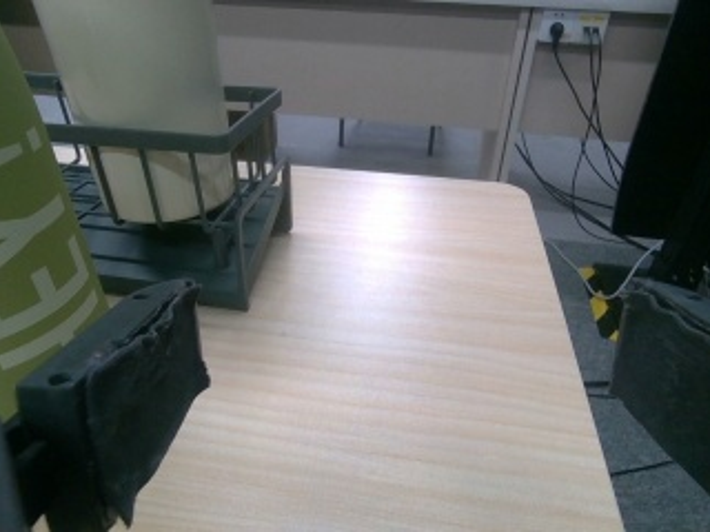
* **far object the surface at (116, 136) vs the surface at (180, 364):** the surface at (116, 136)
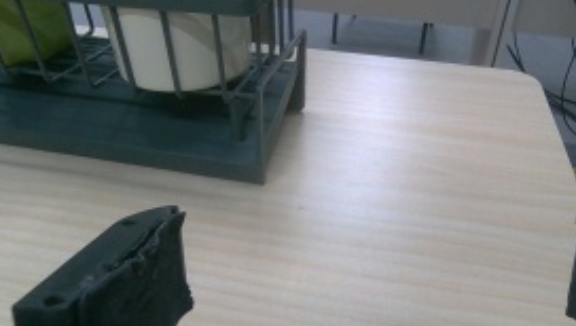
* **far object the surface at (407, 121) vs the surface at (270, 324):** the surface at (407, 121)
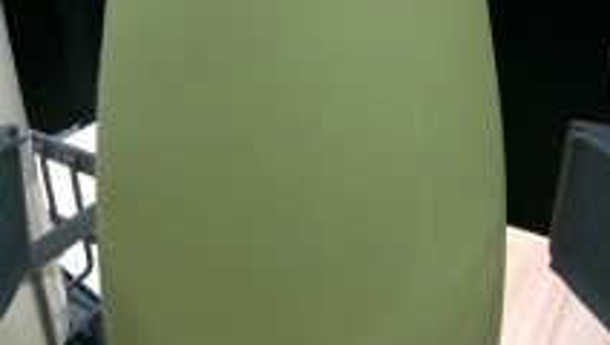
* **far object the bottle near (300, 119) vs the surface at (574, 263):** the surface at (574, 263)
